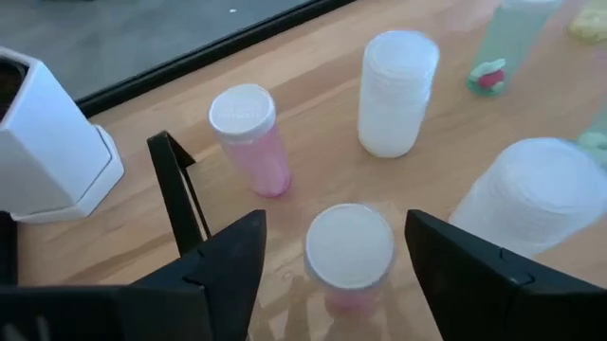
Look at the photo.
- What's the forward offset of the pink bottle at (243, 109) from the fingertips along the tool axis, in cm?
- 2.8 centimetres
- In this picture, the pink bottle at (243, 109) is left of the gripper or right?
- left
